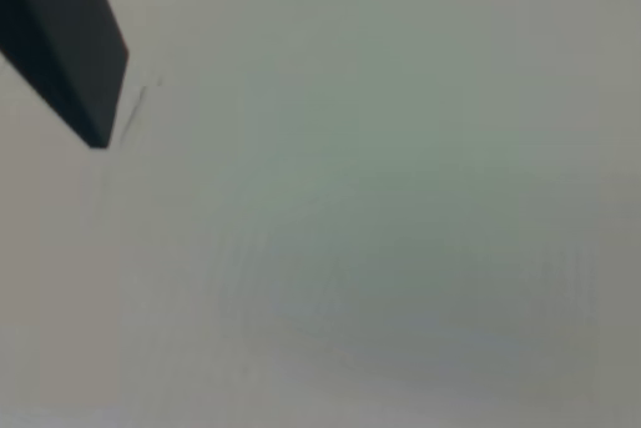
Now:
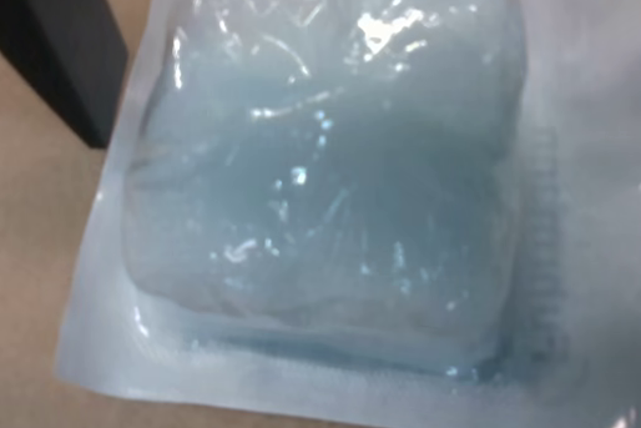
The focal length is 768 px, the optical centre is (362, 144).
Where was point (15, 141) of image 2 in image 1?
out of view
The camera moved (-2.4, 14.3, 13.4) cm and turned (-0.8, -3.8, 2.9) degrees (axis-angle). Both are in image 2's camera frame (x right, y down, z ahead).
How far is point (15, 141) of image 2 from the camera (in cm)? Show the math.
In image 1: out of view, so can't triangulate
Depth by eye ≈ 13.4 cm
